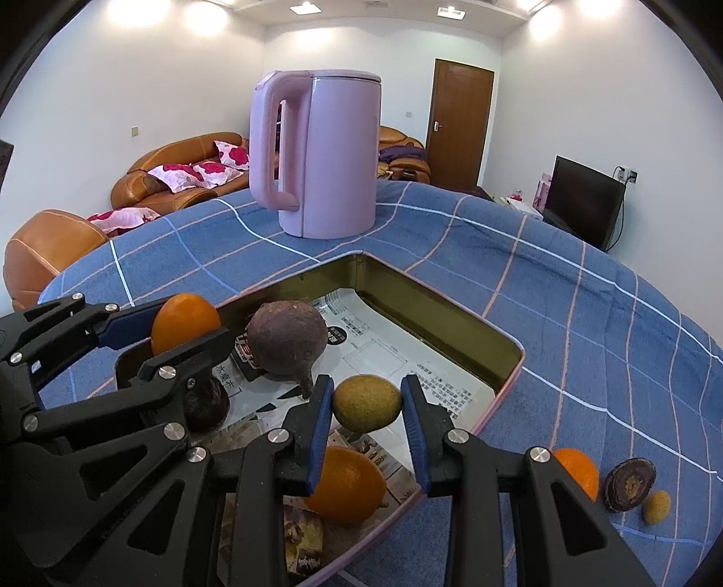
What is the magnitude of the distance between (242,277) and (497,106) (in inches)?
171.97

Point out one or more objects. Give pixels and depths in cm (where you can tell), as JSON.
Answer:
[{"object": "purple round fruit", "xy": [287, 338], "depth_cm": 14.7}, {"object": "dark halved fruit", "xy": [628, 484]}, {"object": "small yellow fruit", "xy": [655, 506]}, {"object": "pink kettle", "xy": [325, 154], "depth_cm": 27.3}, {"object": "yellow-green fruit", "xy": [366, 403], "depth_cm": 10.5}]

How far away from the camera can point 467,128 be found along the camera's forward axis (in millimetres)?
3211

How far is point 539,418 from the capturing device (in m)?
0.153

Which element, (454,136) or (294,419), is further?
(454,136)

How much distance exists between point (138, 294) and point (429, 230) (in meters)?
0.358

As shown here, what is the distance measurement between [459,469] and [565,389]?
17.1 centimetres

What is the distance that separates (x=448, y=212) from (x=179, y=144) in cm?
275.7

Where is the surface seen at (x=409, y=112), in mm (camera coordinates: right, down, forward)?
(639, -2821, 3184)

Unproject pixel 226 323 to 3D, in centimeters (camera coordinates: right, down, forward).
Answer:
(-8.8, 0.8, 16.3)

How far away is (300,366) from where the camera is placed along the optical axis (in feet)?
0.507

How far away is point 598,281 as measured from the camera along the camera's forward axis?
0.780 ft

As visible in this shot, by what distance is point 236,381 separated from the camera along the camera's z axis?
6.40 inches

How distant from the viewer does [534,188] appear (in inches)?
81.67

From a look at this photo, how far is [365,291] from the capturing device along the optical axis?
23.7 cm

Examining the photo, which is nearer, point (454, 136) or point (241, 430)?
point (241, 430)

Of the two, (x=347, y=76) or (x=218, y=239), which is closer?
(x=347, y=76)

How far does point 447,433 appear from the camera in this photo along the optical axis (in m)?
0.077
